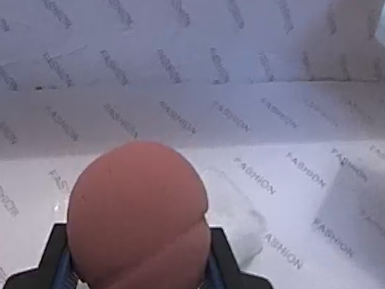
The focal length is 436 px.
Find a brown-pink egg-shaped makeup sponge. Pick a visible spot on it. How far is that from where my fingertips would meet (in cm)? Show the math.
Where the fingertips would meet: at (133, 239), depth ~ 13.1 cm
Brown-pink egg-shaped makeup sponge: at (138, 231), depth ~ 9.6 cm
Forward = object depth - fingertip depth = 9.6 - 13.1 = -3.5 cm
Right of the fingertips ~ 0.1 cm
Down from the fingertips ~ -1.1 cm
Straight-line distance = sqrt(forward**2 + right**2 + down**2) = sqrt((-3.5)**2 + 0.1**2 + (-1.1)**2) = 3.7 cm
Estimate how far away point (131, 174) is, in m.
0.10
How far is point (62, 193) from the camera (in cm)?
16.9
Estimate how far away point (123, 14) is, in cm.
18.1
